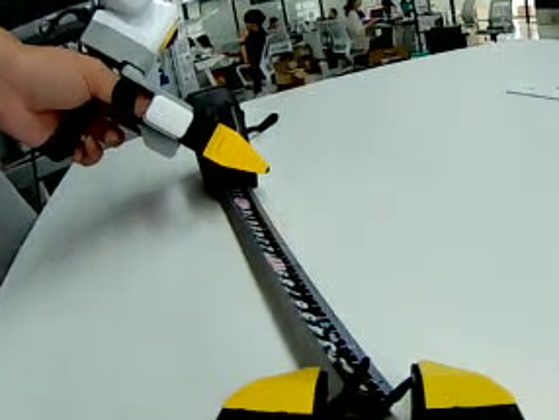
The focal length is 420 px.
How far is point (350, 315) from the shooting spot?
6.79 inches

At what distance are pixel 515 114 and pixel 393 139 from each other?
132 mm

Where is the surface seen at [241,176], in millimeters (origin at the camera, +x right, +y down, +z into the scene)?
(-30, -25, 317)

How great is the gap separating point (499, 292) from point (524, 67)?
0.59m

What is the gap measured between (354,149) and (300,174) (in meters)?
0.07

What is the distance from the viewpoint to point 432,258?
0.19m

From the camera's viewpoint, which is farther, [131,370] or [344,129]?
[344,129]

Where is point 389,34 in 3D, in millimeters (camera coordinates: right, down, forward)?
(1248, -2082, 4440)

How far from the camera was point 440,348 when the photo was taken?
14.0 centimetres

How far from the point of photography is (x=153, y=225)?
324 millimetres

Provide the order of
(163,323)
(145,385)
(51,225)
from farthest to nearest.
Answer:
(51,225) > (163,323) > (145,385)

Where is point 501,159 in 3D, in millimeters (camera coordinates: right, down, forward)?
(162, -36, 272)

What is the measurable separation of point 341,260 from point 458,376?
127 mm

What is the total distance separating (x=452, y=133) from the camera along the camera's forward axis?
34.8 centimetres

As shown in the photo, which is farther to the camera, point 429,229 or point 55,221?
point 55,221

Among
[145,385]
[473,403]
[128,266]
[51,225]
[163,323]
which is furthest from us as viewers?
[51,225]

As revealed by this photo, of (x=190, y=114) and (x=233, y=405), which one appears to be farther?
(x=190, y=114)

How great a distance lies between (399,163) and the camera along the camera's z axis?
1.034ft

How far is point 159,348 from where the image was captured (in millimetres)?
183

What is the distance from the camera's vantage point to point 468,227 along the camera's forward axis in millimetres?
206

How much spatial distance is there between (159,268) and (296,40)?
17.544ft

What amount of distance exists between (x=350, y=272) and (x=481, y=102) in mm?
336

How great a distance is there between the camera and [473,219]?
0.21m
